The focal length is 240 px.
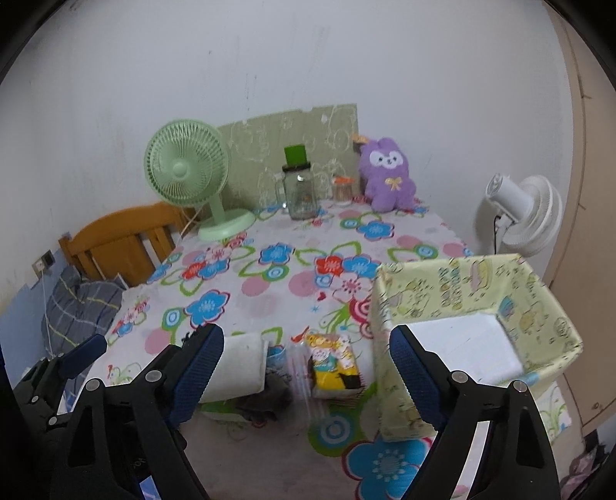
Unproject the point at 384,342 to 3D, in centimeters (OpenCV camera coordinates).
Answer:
(6.0, 6.1, 16.8)

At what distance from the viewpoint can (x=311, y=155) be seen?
639 millimetres

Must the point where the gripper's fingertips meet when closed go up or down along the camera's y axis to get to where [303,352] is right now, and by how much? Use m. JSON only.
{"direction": "down", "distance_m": 0.064}

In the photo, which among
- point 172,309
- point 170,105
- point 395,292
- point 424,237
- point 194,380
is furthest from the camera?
point 170,105

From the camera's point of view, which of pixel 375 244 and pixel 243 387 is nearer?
pixel 243 387

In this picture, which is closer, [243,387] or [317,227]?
[243,387]

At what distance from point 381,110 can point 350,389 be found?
68.0 centimetres

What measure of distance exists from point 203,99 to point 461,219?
0.950 m

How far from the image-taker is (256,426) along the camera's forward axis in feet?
0.660

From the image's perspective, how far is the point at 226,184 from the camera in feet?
2.272

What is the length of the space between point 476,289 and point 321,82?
2.044 feet

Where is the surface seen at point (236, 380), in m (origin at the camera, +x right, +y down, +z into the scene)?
(-0.061, 0.103, 0.184)

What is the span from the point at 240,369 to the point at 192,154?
439 mm

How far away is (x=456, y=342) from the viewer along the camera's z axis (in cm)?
23.0

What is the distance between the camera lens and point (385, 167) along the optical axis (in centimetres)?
54.2

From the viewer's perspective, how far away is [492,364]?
193 millimetres

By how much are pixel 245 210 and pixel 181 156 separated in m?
0.275

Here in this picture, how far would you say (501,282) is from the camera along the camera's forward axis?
22.3cm

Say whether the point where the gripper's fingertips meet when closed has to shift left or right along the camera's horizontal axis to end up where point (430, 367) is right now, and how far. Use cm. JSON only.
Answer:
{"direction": "right", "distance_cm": 4.6}

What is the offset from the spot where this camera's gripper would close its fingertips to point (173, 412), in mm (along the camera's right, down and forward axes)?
(-45, 13, -71)

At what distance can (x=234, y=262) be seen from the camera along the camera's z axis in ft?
1.578

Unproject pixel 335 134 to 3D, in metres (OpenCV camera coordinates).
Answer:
(0.084, -0.368, 0.601)

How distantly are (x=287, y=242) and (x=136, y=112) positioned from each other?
0.704m

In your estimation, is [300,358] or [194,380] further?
[300,358]

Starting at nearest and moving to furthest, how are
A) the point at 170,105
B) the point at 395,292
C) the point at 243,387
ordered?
the point at 243,387 < the point at 395,292 < the point at 170,105

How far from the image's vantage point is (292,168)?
531mm

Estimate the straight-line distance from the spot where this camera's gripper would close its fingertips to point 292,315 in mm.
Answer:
207
